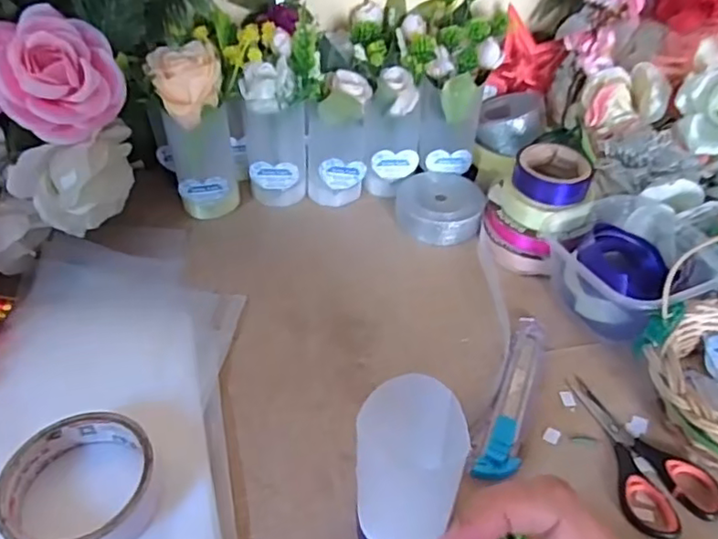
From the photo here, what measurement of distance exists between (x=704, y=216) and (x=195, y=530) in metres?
0.453

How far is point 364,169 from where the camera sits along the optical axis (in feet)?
1.870

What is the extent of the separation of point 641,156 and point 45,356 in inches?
20.19

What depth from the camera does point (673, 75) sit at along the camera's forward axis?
0.535 metres

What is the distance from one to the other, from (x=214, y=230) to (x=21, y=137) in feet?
0.557

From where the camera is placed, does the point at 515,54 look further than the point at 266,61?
Yes

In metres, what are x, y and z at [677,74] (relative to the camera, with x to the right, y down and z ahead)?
(0.280, -0.172, 0.532)

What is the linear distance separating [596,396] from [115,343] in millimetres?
354

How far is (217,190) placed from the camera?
554 millimetres

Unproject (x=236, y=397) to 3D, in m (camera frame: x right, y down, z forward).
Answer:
(-0.086, 0.090, 0.423)

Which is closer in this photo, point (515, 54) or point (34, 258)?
point (34, 258)

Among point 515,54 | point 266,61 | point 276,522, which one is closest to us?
point 276,522

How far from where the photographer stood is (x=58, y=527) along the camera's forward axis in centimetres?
35.2

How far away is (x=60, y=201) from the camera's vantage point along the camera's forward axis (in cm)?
47.3

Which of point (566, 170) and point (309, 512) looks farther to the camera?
point (566, 170)

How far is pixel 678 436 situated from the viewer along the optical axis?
0.404 m

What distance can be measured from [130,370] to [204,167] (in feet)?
0.650

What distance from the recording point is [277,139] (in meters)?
0.561

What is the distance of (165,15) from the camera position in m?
0.487

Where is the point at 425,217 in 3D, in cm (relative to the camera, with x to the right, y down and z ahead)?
(6.1, -4.8, 55.7)

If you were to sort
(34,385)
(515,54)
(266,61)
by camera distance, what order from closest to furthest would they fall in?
(34,385)
(266,61)
(515,54)

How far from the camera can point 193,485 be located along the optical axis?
369 mm

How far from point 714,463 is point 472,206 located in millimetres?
282
